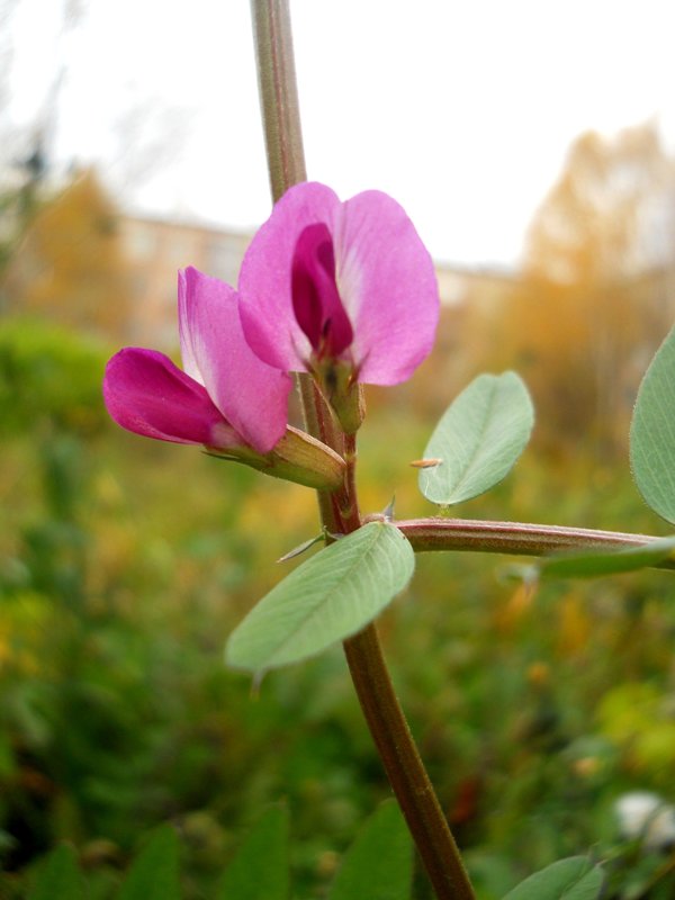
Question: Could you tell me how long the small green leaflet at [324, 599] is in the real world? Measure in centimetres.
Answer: 1.8 centimeters

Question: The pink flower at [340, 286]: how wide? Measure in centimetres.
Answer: 1.9 centimeters

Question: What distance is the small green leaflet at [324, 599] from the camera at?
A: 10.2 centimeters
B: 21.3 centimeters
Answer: A

